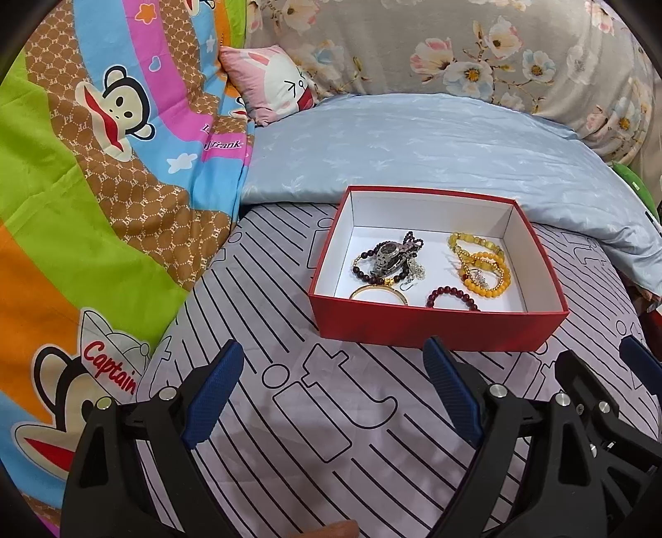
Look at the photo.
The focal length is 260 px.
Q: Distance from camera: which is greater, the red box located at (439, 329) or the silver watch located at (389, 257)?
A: The silver watch lies farther out.
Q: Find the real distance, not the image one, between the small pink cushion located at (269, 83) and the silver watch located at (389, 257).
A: It's about 30.7 in.
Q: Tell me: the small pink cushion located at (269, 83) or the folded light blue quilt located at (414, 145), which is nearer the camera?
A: Pretty sure it's the folded light blue quilt.
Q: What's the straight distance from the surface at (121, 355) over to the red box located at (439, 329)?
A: About 12.7 in apart.
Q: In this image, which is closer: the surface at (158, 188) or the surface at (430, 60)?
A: The surface at (158, 188) is closest.
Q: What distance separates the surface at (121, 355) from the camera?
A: Roughly 7.8 in from the viewpoint.
